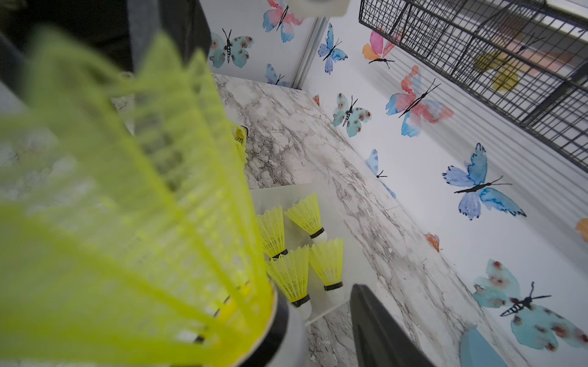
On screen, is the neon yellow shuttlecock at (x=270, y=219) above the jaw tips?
yes
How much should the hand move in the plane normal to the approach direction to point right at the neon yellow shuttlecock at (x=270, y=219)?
3.4 centimeters to the left; 7.3 centimeters down
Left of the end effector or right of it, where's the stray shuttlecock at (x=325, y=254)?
right
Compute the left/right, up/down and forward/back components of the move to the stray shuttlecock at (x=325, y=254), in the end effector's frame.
3.9 centimeters to the right; 11.9 centimeters down; 14.8 centimeters forward
